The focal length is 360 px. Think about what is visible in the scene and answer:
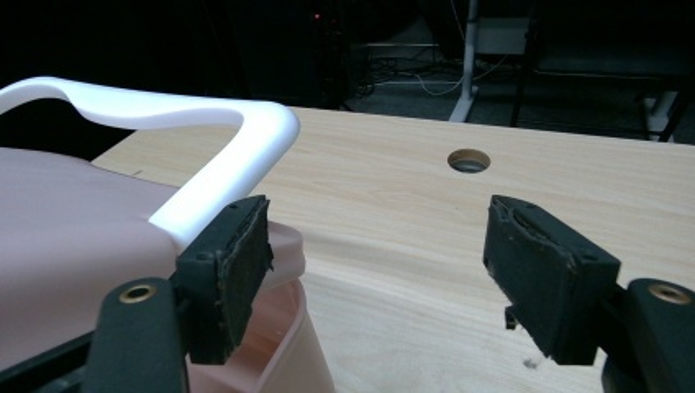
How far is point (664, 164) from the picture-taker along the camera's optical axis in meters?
0.379

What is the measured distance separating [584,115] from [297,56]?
4.190ft

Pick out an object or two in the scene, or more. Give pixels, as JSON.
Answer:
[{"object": "white handle", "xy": [222, 164]}]

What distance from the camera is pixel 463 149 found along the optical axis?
44.8 cm

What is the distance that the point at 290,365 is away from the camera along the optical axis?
162 mm

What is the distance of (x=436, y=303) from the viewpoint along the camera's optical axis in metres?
0.298

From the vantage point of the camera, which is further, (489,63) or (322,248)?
(489,63)

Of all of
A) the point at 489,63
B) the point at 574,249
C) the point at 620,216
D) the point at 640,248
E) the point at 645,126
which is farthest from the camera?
the point at 489,63

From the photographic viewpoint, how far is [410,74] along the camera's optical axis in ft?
6.556

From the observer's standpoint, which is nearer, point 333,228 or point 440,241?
point 440,241

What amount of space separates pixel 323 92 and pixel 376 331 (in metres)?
1.561

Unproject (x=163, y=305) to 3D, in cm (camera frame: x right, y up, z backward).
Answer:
(-3.0, -1.8, -5.7)

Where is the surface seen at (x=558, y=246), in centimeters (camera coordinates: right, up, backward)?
(4.3, -1.0, -7.3)

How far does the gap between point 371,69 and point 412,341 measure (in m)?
2.032

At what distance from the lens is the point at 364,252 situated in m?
0.349

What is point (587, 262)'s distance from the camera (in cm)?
6.6

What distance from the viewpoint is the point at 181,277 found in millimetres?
64

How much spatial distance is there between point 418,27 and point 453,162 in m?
1.821
